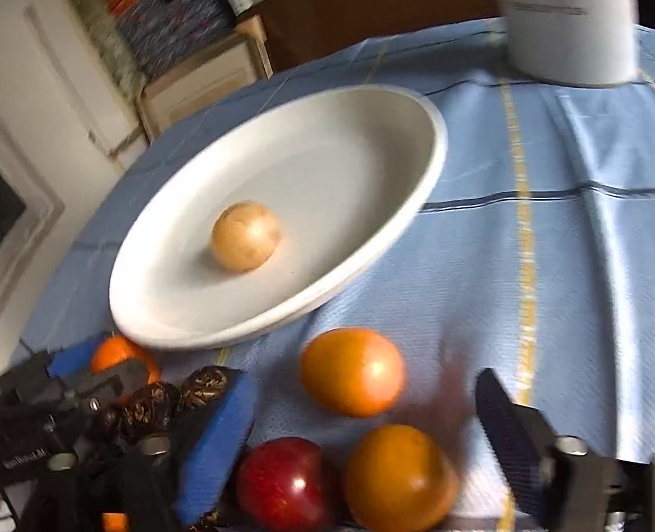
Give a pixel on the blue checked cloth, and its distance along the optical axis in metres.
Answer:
(654,257), 0.115 metres

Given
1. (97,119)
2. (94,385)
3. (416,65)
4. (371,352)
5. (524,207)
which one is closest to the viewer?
(371,352)

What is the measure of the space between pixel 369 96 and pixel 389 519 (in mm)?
277

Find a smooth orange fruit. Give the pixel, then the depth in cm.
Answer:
[399, 479], 8.7 cm

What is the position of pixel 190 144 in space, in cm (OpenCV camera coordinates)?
(-21.0, -18.3, 49.1)

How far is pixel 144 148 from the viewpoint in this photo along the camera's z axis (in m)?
1.386

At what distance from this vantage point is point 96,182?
1202mm

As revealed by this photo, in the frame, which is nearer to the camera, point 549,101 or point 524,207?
point 524,207

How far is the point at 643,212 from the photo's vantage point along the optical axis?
131 millimetres

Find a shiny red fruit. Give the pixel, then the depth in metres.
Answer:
[286, 485], 0.098 metres

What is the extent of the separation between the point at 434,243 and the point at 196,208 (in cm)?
21.6

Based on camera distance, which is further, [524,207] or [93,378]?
[524,207]

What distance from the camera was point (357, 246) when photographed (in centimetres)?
18.9

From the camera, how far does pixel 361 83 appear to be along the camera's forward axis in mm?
381

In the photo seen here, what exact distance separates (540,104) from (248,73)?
109.0 centimetres

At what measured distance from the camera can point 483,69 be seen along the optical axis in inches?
11.65

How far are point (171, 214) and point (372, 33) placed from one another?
954mm

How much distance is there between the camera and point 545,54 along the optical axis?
229mm

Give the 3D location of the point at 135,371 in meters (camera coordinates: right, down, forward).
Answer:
(-0.105, 0.055, 0.168)

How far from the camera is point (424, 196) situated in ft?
0.504
